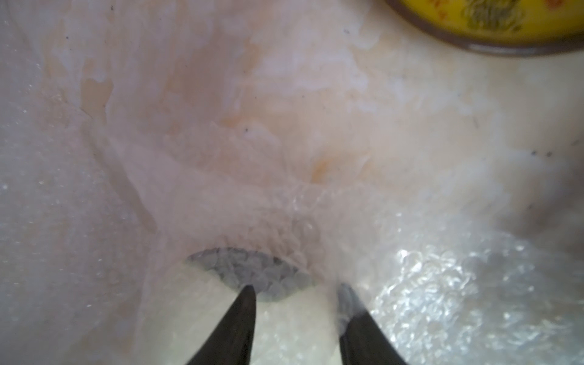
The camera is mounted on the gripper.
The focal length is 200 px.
Input: For this image, determine the depth of the spot at pixel (165,29).
1) 21.8 centimetres
2) 12.5 centimetres
Output: 2)
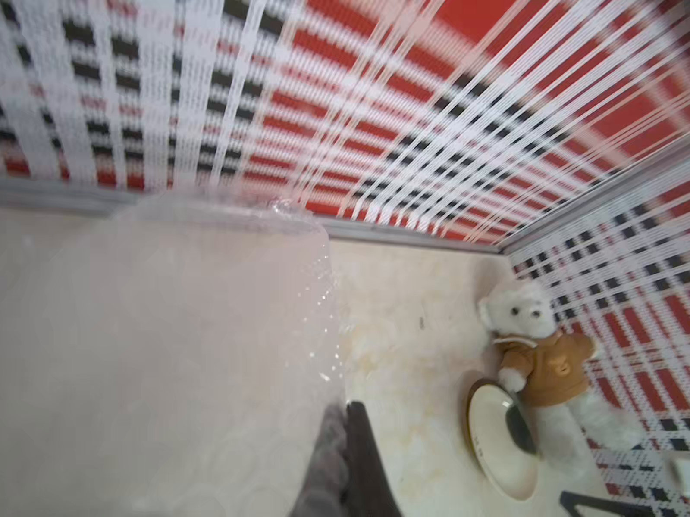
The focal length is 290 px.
Input: For this image, determine the depth of the spot at pixel (508,50).
1) 46.0 centimetres
2) 32.8 centimetres
Output: 2)
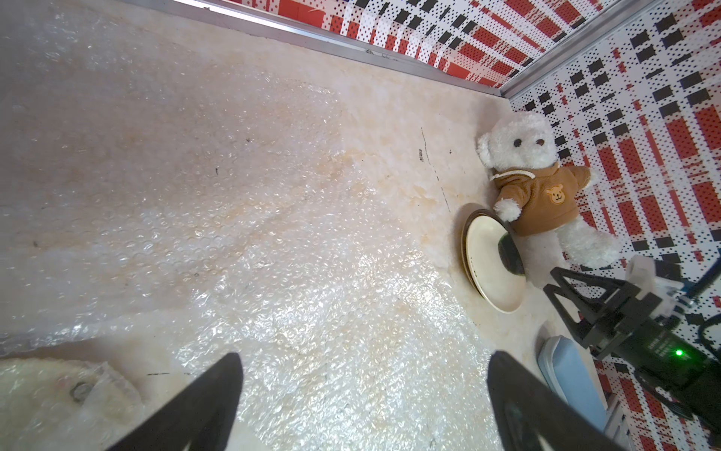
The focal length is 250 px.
Input: For this image, determine the depth of the spot at pixel (622,258).
1) 25.6 centimetres
2) 54.8 centimetres
Output: 2)
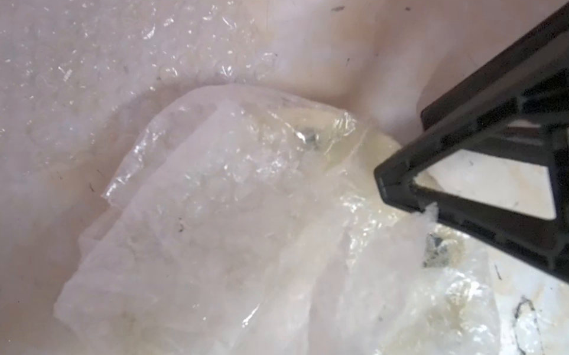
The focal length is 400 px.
Input: For this image, determine the depth of the spot at pixel (158,317).
1) 16.5 centimetres
2) 4.0 centimetres
3) 8.1 centimetres
Output: 1)
